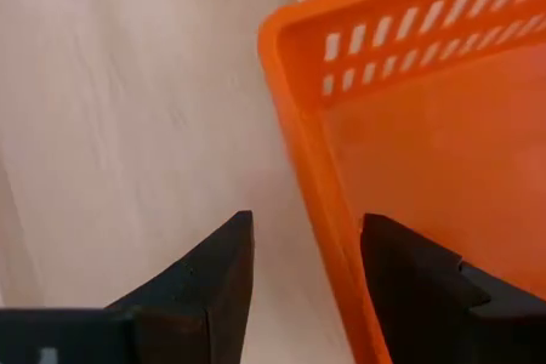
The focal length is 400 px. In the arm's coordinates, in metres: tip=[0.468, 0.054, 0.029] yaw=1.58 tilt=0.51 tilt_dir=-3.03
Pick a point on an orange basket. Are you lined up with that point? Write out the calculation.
Orange basket: at (472, 144)
Spot straight below the gripper: (314, 225)
Gap right in the image: about 0.060 m
Gap up in the image: about 0.028 m
Image right, in the arm's axes = (cos(yaw), sin(yaw)) = (cos(1.58), sin(1.58)) = (-0.009, 1.000)
Image up, in the arm's axes = (-sin(yaw), cos(yaw)) = (-1.000, -0.009)
Move = gap right * image right + gap up * image up = 0.060 * (-0.009, 1.000) + 0.028 * (-1.000, -0.009) = (-0.029, 0.060) m
Goal = tip + move = (0.468, 0.054) + (-0.029, 0.060) = (0.439, 0.114) m
Distance to move = sqrt((-0.029)^2 + 0.060^2) = 0.067 m
Lined up (within 0.02 m)? 0.067 >= 0.02, so no
